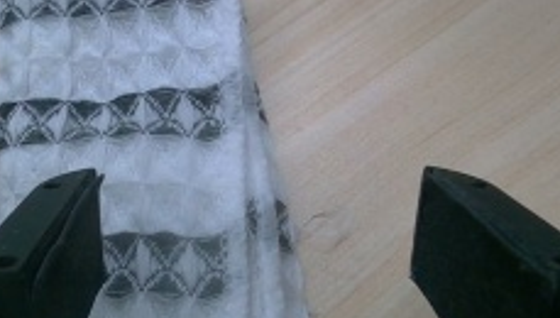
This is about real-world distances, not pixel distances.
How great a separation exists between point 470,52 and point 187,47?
0.10 meters

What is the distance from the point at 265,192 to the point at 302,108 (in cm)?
4.3

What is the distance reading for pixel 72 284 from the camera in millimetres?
74

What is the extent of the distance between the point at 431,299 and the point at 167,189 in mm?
60

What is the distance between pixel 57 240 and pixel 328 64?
0.12m

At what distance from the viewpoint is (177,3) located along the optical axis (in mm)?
137

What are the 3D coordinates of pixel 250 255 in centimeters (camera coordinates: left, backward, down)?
(0.7, -12.1, 2.2)

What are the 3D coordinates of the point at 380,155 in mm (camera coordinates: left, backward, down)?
(-29, -163, -1)

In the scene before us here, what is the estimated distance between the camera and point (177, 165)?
0.12 meters

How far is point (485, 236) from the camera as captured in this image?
8.0cm

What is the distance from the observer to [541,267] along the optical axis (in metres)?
0.07

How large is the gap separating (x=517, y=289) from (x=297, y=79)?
10.7 cm

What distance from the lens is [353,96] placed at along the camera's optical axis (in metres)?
0.17

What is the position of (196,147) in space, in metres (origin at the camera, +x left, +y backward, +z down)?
(0.020, -0.125, -0.003)

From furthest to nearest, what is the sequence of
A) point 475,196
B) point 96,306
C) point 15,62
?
point 15,62
point 96,306
point 475,196

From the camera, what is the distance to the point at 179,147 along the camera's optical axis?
0.12 m

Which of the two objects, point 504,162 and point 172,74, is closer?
point 172,74

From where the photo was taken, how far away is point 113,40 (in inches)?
5.33

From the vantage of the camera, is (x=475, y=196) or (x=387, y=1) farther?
(x=387, y=1)

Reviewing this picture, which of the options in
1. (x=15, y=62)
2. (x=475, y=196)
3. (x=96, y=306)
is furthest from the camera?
(x=15, y=62)

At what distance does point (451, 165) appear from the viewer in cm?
16.6

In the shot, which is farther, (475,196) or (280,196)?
(280,196)
